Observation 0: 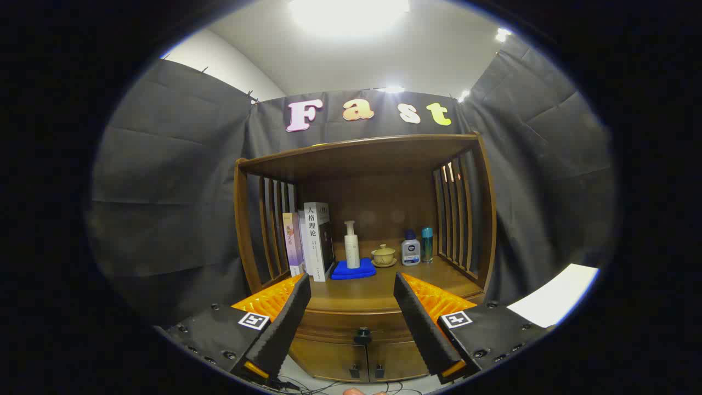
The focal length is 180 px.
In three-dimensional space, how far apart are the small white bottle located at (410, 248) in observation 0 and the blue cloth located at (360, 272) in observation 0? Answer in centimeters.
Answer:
18.2cm
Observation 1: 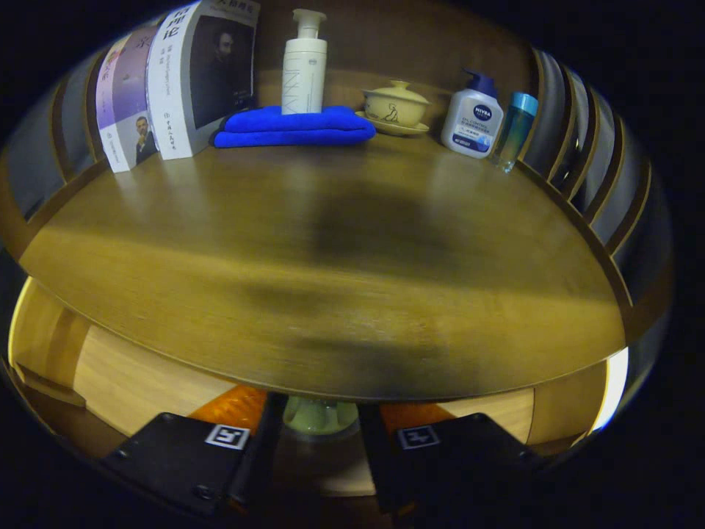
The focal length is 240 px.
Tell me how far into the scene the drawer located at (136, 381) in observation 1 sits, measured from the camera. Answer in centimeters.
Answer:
11.7cm
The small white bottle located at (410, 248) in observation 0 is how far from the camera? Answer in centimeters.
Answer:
54.2cm
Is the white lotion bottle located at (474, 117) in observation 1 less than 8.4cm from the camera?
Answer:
no
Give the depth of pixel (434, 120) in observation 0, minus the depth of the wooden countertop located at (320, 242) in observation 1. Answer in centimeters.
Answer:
111.4cm
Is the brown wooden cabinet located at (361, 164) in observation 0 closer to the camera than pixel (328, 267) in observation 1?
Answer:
no
